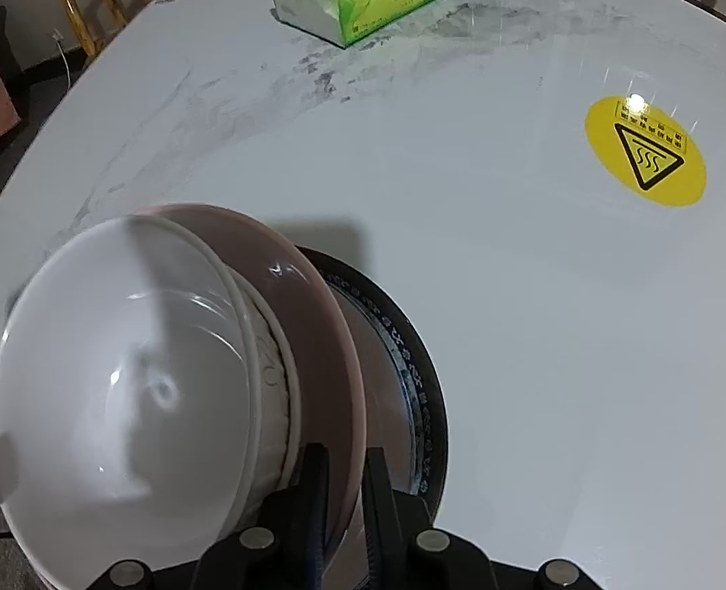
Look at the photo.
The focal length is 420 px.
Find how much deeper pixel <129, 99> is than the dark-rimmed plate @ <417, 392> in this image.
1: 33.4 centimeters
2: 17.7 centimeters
2
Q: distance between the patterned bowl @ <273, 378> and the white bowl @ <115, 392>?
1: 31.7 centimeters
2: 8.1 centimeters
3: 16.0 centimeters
2
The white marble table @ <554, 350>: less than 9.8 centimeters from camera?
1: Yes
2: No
2
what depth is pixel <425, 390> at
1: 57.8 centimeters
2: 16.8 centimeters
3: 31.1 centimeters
2
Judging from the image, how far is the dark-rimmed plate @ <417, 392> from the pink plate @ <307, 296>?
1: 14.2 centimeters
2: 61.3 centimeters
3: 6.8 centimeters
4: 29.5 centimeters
3
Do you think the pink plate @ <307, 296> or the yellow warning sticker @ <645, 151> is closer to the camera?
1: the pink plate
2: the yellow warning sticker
1
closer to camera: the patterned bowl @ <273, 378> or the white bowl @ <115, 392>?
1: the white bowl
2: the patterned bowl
2
